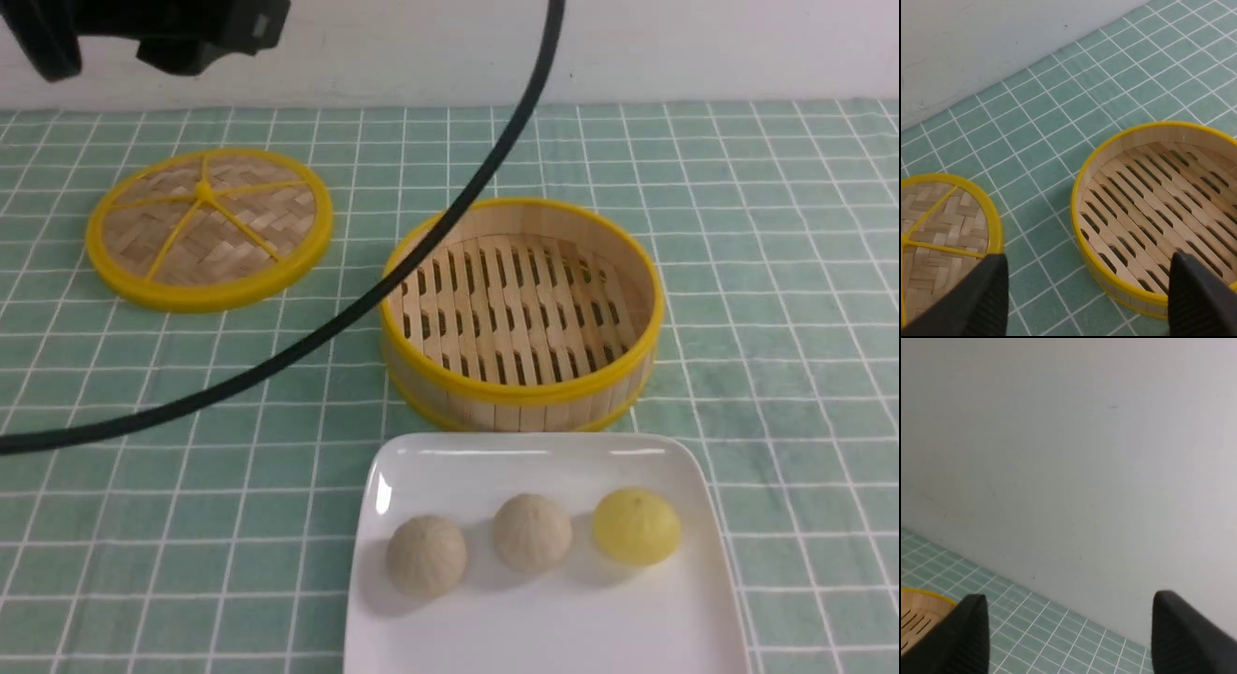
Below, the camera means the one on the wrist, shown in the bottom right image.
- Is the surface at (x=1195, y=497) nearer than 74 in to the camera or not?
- Yes
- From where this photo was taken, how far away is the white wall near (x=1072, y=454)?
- Somewhere near 896 mm.
